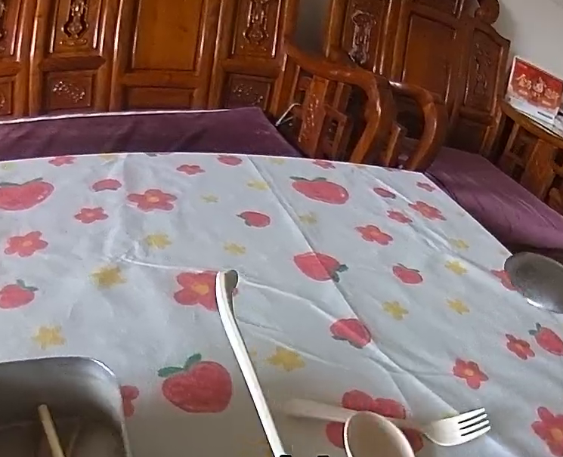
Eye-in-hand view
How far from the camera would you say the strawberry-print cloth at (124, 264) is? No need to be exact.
The strawberry-print cloth at (124, 264) sits about 400mm away.
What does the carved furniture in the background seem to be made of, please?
Dark, polished wood
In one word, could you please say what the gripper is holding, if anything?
Nothing
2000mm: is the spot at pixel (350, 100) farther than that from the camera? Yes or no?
No.
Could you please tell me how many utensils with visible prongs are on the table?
Just one
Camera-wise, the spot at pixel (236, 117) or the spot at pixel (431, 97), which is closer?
The spot at pixel (431, 97), by the look of it.
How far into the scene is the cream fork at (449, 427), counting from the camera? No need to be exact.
299mm from the camera.
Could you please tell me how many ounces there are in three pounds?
There are 48 ounces in three pounds.
